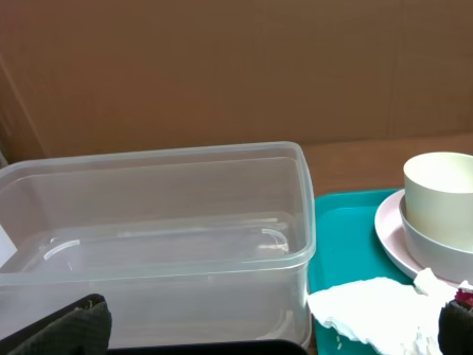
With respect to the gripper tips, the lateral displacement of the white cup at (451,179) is 16.0 centimeters right.
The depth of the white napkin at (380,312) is 24.7 centimeters.
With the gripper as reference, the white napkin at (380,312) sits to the right.
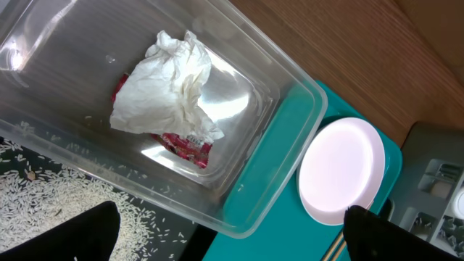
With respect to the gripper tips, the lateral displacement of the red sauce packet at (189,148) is 5.1 centimeters left.
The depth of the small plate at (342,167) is 41.6 centimeters.
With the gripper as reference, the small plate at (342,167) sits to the right.
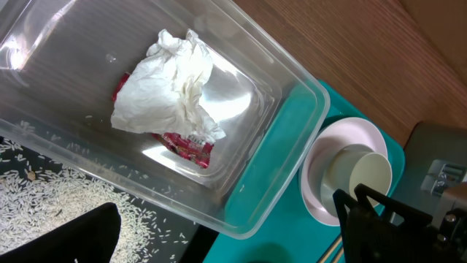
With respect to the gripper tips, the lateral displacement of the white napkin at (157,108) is 8.2 centimeters left.
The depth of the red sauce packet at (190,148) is 27.8 centimeters.
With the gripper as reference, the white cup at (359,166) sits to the right.
